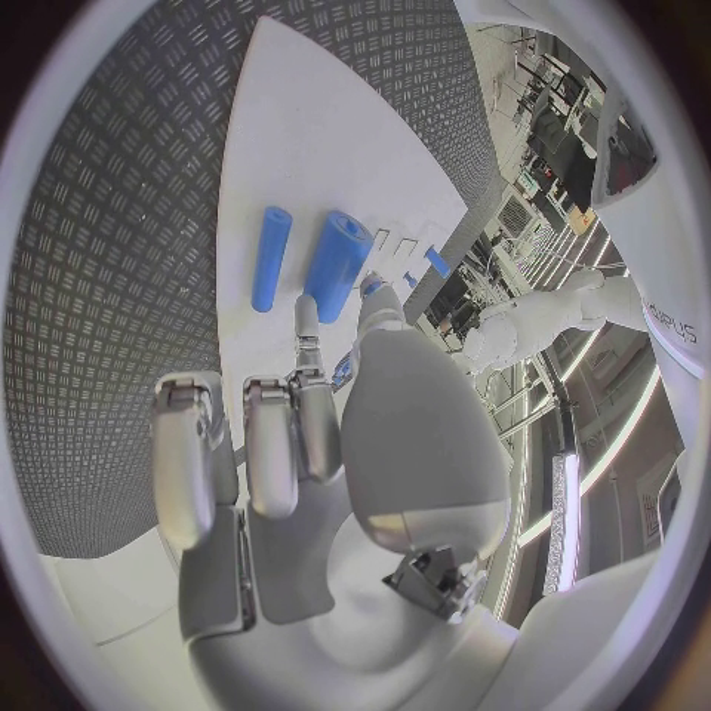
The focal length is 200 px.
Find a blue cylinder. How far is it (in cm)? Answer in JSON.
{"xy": [344, 245], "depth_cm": 11.0}
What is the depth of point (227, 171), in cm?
6.3
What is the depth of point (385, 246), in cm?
16.8
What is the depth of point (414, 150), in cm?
12.2
